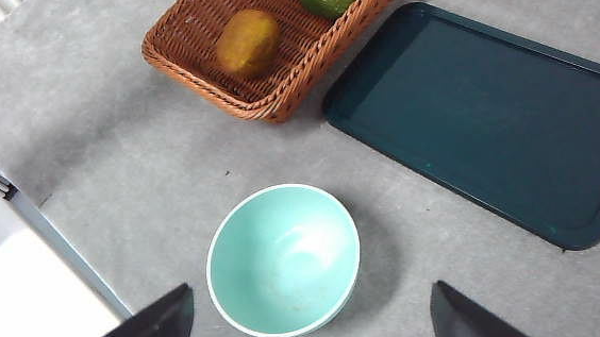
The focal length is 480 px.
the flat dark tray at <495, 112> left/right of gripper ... Right.
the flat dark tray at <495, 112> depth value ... 16.6 inches.
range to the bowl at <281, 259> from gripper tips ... 11.4 inches.
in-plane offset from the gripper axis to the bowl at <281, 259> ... Left: 1.0 inches, then down: 5.4 inches.
